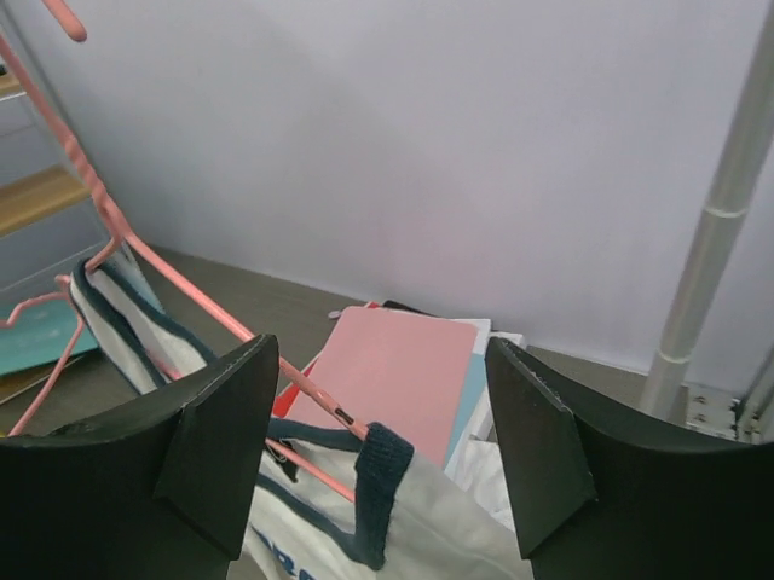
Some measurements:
(1) which way to nudge the arm for the white cloth located at 413,526, left or right
Use a full sentence.
Solution: The side of the gripper that the white cloth located at 413,526 is on is the right.
(2) Is the navy fabric located at 385,456 within a radius of 5.9 centimeters around the gripper fingertips?
Solution: Yes
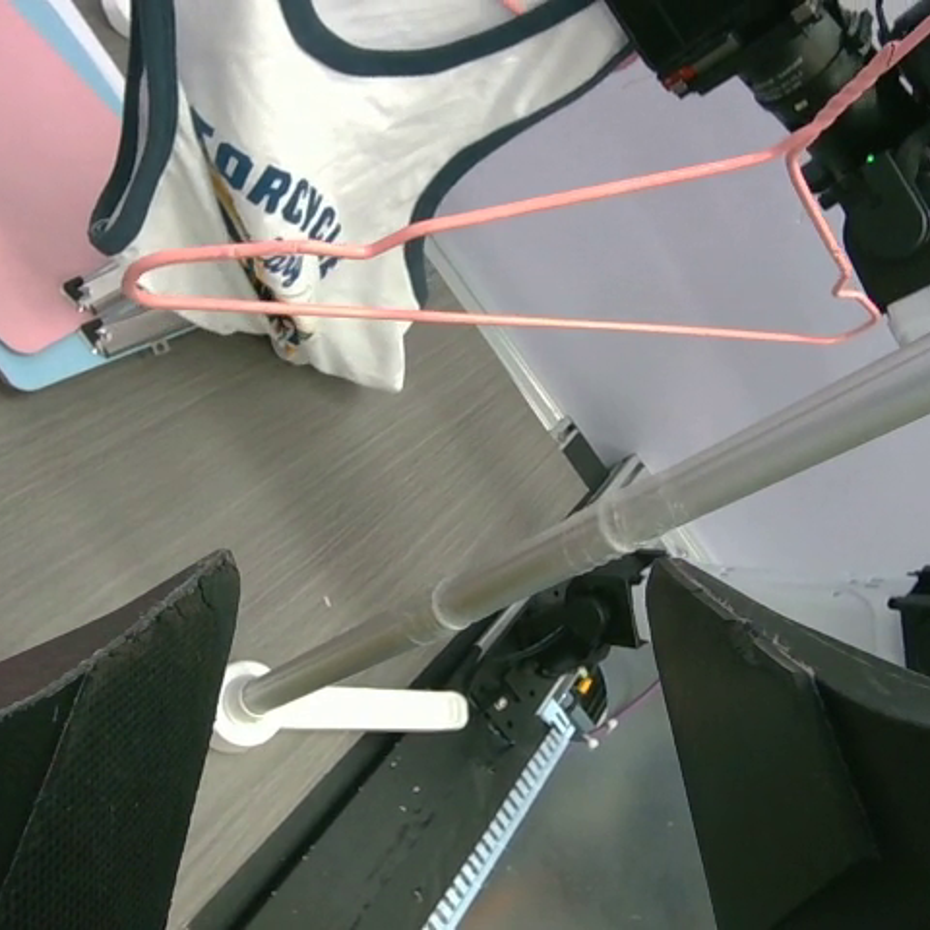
(3) which way to nudge the arm for the white cloth located at 330,115, left or right
Use a full sentence.
Solution: The side of the gripper that the white cloth located at 330,115 is on is the left.
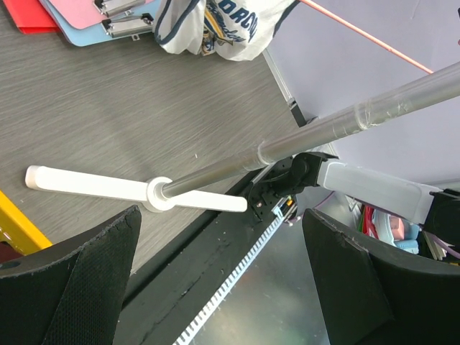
(4) which way to nudge the arm for the pink clipboard located at 80,14, left or right
Use a full sentence.
Solution: The side of the gripper that the pink clipboard located at 80,14 is on is the left.
